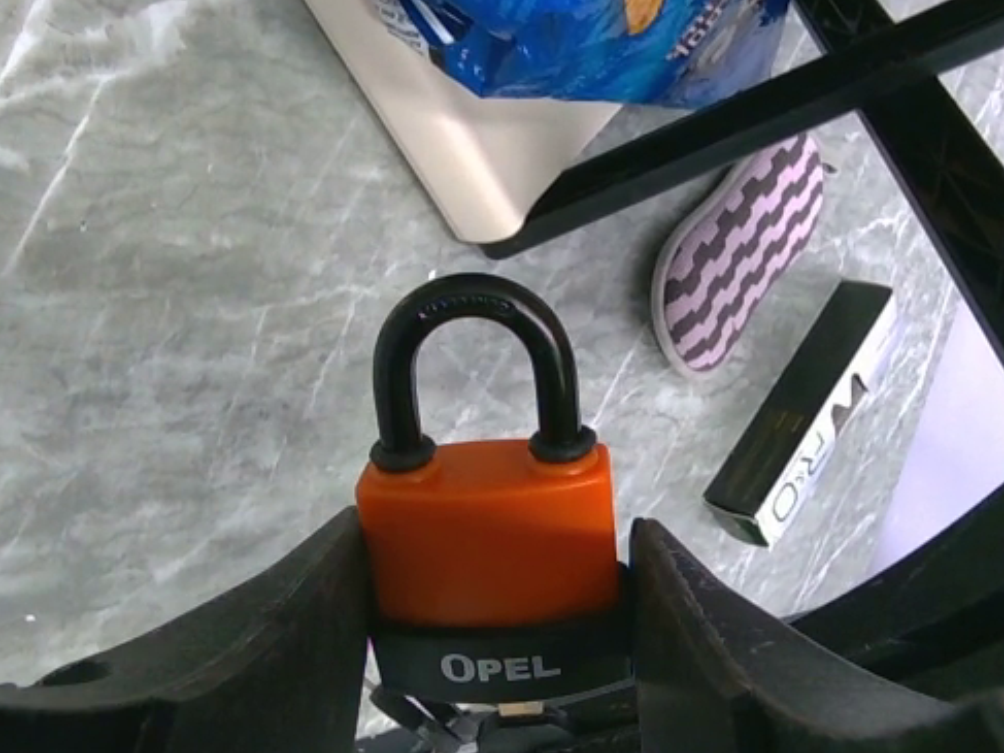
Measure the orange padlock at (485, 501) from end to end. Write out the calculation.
True size ≈ 7.0 cm
Opposite edges: (460, 274), (508, 700)
Size in the image = sqrt((508 - 460)^2 + (700 - 274)^2) = 429 px
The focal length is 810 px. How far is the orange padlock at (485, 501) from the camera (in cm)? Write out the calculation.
Distance from the camera = focal length * true size / size in the image = 810 * 7.0 / 429 = 13.2 cm
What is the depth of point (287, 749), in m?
0.089
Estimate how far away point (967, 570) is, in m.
0.152
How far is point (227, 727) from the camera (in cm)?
7.2
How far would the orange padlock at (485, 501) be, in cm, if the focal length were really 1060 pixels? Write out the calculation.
Distance from the camera = focal length * true size / size in the image = 1060 * 7.0 / 429 = 17.3 cm
